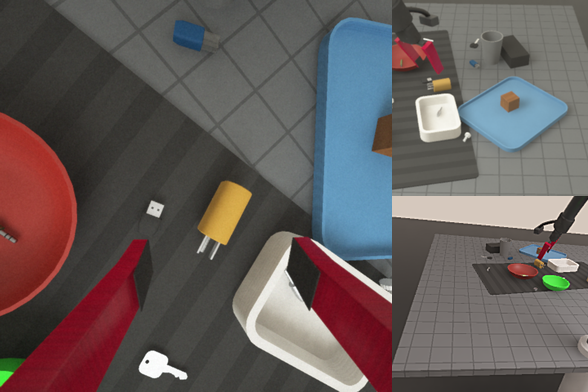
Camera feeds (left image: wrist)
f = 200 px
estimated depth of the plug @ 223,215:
15.4 centimetres
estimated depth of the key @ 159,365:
17.8 centimetres
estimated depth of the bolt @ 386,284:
21.5 centimetres
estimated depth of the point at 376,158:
21.5 centimetres
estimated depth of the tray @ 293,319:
20.2 centimetres
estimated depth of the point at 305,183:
20.7 centimetres
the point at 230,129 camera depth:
19.1 centimetres
